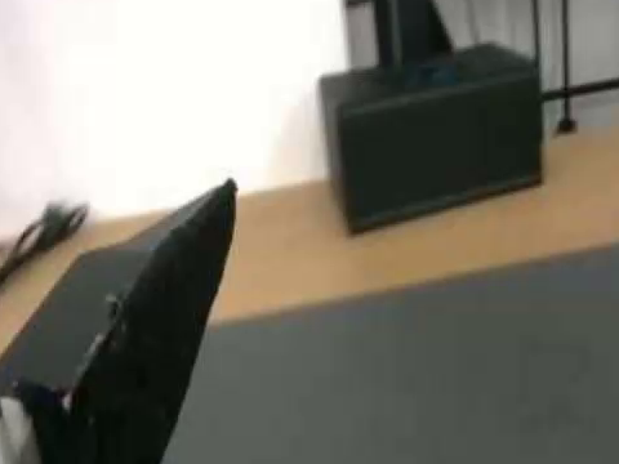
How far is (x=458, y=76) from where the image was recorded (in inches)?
22.27

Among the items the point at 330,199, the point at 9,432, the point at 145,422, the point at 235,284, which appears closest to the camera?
the point at 9,432

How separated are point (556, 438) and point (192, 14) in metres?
0.51

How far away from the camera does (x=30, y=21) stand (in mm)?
690

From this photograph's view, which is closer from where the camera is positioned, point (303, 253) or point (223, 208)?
point (223, 208)

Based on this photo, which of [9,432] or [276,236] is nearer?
[9,432]

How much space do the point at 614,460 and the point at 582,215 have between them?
0.831 feet

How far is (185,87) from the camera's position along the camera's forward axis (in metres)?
0.70

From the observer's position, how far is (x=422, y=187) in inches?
22.45

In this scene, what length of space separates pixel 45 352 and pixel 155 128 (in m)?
0.65

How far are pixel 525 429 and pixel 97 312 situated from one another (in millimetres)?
296

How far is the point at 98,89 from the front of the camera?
70.6cm

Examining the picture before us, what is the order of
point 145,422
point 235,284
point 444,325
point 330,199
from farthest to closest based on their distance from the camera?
1. point 330,199
2. point 235,284
3. point 444,325
4. point 145,422

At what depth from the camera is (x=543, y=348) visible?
0.39m

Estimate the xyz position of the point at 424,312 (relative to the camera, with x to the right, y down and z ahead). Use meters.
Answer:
(0.086, 0.044, 0.456)

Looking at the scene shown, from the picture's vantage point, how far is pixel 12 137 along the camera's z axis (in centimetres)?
72.1

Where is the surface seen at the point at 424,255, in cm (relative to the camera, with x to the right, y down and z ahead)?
(9.9, 1.5, 52.5)

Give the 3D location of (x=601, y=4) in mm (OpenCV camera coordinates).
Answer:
(1350, -795, 2713)

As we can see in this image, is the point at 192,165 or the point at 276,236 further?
the point at 192,165

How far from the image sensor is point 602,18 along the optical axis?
2731 mm

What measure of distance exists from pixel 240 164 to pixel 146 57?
12.7 cm

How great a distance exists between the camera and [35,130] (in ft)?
2.36

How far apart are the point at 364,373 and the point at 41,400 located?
1.109 feet
